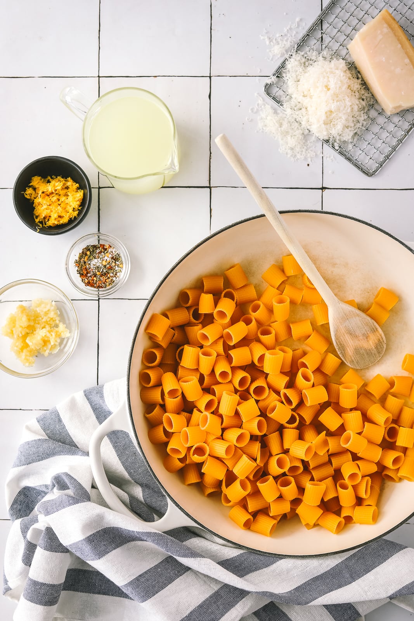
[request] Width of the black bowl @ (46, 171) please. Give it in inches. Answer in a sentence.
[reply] The breadth of the black bowl @ (46, 171) is about 2.8 in.
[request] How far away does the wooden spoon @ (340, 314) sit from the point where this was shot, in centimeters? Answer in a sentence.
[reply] Looking through the camera, the wooden spoon @ (340, 314) is about 56.8 cm away.
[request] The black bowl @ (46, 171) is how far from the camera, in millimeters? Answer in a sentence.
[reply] The black bowl @ (46, 171) has a depth from the camera of 620 mm.
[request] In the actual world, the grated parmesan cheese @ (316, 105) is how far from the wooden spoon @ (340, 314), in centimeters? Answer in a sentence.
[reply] The estimated distance from the wooden spoon @ (340, 314) to the grated parmesan cheese @ (316, 105) is 18.7 cm.
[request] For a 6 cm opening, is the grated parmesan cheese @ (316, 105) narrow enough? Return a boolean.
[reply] False
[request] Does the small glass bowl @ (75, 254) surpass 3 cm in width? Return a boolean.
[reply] True
